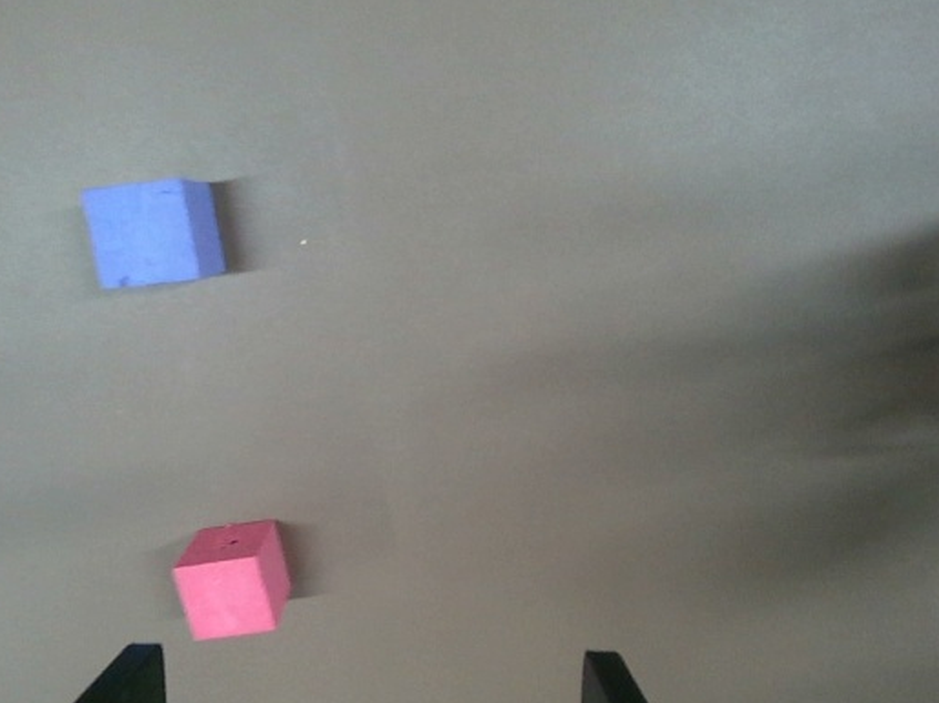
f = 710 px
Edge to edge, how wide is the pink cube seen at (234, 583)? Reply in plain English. The physical width of the pink cube seen at (234, 583) comes out to 8.0 cm.
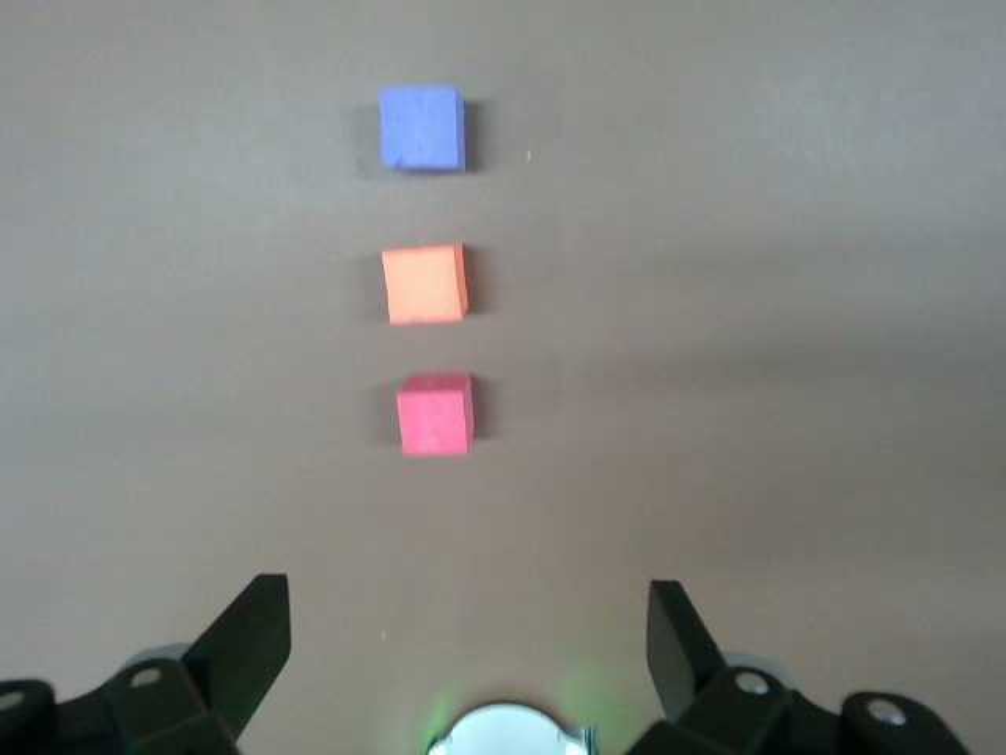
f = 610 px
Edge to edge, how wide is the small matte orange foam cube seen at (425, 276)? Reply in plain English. The physical width of the small matte orange foam cube seen at (425, 276) comes out to 6.5 cm.
